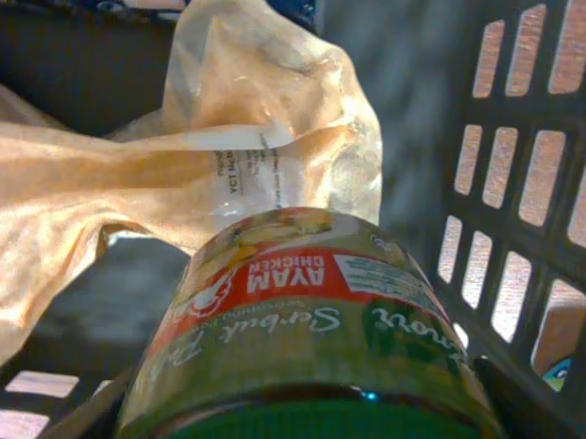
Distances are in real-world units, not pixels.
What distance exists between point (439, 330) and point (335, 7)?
0.470ft

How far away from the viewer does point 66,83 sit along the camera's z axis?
17.1 cm

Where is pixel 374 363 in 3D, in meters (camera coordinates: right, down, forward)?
(0.012, 0.020, 0.060)

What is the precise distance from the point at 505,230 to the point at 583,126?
0.128ft

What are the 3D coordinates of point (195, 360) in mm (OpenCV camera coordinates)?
(-15, 21, 66)

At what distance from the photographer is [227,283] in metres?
0.080

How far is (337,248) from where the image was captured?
84 millimetres

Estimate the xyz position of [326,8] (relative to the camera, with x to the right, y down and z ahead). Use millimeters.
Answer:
(13, -83, 170)

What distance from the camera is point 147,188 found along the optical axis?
148 mm

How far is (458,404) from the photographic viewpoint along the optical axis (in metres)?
0.059

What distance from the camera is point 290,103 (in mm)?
144

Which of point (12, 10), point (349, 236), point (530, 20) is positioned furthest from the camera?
point (12, 10)

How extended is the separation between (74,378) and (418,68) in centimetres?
20.1

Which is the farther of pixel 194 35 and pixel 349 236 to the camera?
pixel 194 35

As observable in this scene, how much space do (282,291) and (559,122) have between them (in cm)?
8.8

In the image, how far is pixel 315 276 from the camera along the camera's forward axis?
76 mm

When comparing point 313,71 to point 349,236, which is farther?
point 313,71

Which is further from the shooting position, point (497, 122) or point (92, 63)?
point (92, 63)

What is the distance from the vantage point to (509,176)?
0.425 feet

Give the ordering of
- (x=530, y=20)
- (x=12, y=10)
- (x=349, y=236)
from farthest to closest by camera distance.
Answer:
(x=12, y=10) → (x=530, y=20) → (x=349, y=236)

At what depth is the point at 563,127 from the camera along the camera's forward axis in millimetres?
108

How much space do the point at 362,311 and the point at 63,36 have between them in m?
0.161

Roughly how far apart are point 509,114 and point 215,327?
0.113 metres
